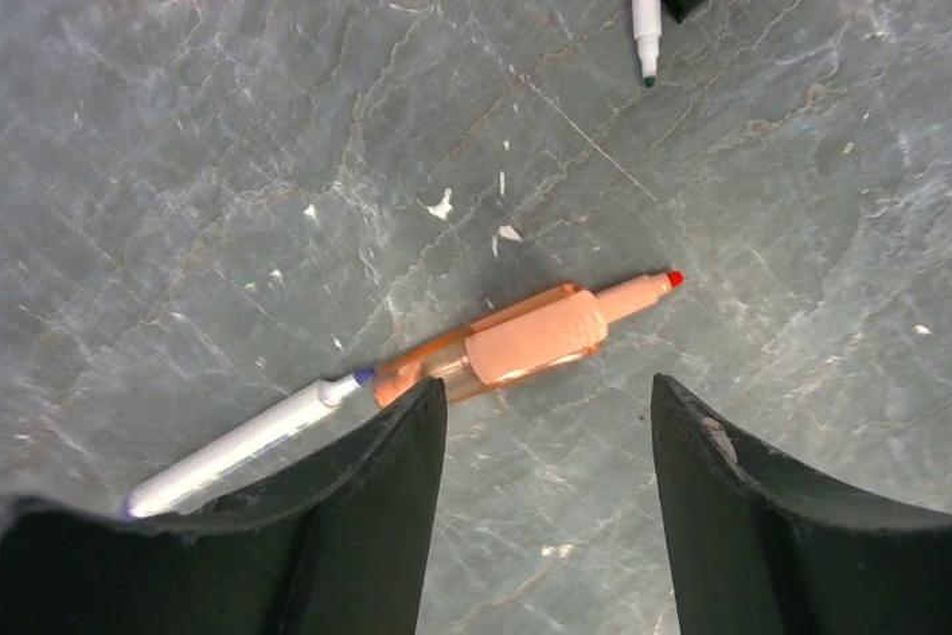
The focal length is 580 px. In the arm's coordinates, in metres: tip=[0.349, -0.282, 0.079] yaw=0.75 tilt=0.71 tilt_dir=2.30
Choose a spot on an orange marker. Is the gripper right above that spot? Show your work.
Orange marker: pixel (527, 342)
Where the gripper would land: (546, 342)
Error right in the image ≈ -0.007 m
Error up in the image ≈ 0.000 m
Image right, in the arm's axes = (cos(yaw), sin(yaw)) = (cos(0.75), sin(0.75)) = (0.732, 0.682)
Image up, in the arm's axes = (-sin(yaw), cos(yaw)) = (-0.682, 0.732)
Move = error right · image right + error up · image up = -0.007 · (0.732, 0.682) + 0.000 · (-0.682, 0.732) = (-0.005, -0.005) m
New position = tip + move = (0.349, -0.282) + (-0.005, -0.005) = (0.344, -0.287) m
Length of the move = √((-0.005)² + (-0.005)²) = 0.007 m
Lined up (within 0.02 m)? 0.007 < 0.02, so yes
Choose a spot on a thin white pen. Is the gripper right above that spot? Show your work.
Thin white pen: pixel (238, 448)
Where the gripper would land: (546, 342)
Error right in the image ≈ -0.115 m
Error up in the image ≈ -0.042 m
Image right, in the arm's axes = (cos(yaw), sin(yaw)) = (cos(0.75), sin(0.75)) = (0.732, 0.682)
Image up, in the arm's axes = (-sin(yaw), cos(yaw)) = (-0.682, 0.732)
Move = error right · image right + error up · image up = -0.115 · (0.732, 0.682) + (-0.042) · (-0.682, 0.732) = (-0.056, -0.109) m
New position = tip + move = (0.349, -0.282) + (-0.056, -0.109) = (0.293, -0.391) m
Length of the move = √((-0.056)² + (-0.109)²) = 0.123 m
Lined up (within 0.02 m)? 0.123 ≥ 0.02, so no
